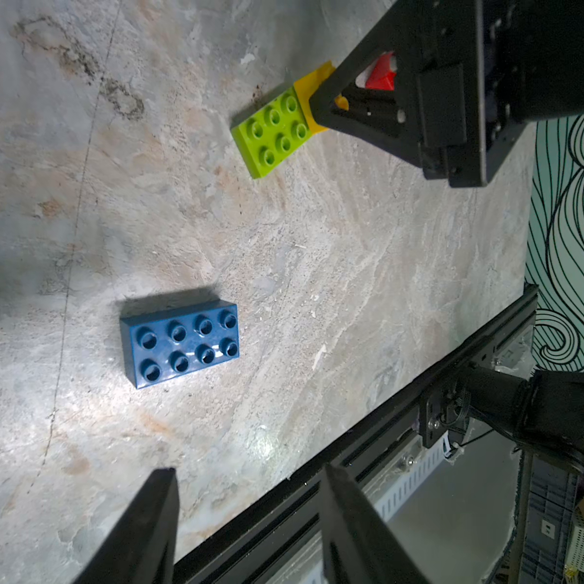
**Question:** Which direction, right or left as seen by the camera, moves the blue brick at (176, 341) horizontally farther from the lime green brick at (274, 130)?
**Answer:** left

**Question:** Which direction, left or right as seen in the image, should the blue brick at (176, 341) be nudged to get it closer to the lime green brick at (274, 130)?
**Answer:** right

